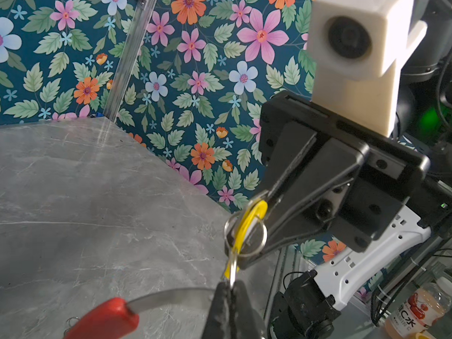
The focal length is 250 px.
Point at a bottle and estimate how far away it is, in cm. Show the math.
Pixel: (426, 306)
Opposite edges: (392, 338), (451, 282)
Apparent size = √((451 − 392)² + (338 − 282)²) = 81 px
Physical size ≈ 19.6 cm
Distance from the camera = focal length × physical size ÷ apparent size = 250 × 19.6 ÷ 81 = 60.5 cm
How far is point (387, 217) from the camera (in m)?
0.150
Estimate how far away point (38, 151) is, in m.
0.571
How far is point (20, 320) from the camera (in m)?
0.322
